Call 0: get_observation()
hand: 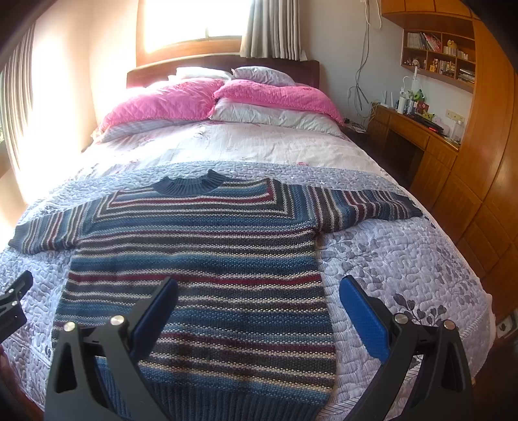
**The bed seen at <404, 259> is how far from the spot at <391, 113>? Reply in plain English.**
The bed seen at <404, 259> lies at a distance from the spot at <391, 113> of about 193 centimetres.

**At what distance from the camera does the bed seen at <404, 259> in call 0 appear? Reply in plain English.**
The camera is separated from the bed seen at <404, 259> in call 0 by 32 centimetres.

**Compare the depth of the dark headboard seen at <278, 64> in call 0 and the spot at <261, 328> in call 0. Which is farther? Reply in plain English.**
Of the dark headboard seen at <278, 64> in call 0 and the spot at <261, 328> in call 0, the one sitting further away is the dark headboard seen at <278, 64> in call 0.

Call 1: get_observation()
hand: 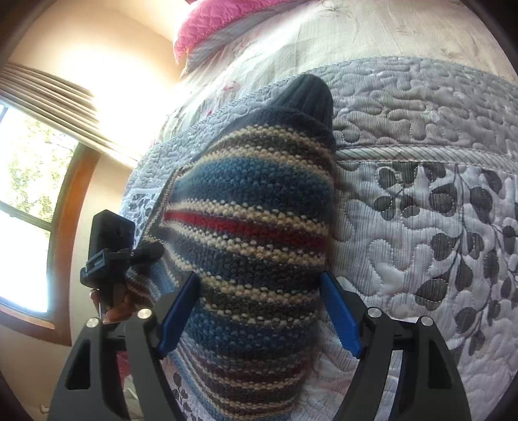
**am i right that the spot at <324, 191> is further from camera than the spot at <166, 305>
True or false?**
true

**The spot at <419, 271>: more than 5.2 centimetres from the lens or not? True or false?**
true

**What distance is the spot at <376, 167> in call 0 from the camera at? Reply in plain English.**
In camera coordinates, the spot at <376, 167> in call 0 has a depth of 73 centimetres.

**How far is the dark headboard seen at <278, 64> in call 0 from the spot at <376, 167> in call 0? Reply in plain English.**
The vector from the dark headboard seen at <278, 64> in call 0 to the spot at <376, 167> in call 0 has a length of 134 centimetres.

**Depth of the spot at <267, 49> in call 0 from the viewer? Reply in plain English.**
The spot at <267, 49> in call 0 lies at roughly 123 centimetres from the camera.

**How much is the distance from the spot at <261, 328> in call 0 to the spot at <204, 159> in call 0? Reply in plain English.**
The 3D distance between the spot at <261, 328> in call 0 and the spot at <204, 159> in call 0 comes to 55 centimetres.

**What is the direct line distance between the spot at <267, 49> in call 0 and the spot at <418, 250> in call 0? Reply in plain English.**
The straight-line distance between the spot at <267, 49> in call 0 and the spot at <418, 250> in call 0 is 179 centimetres.

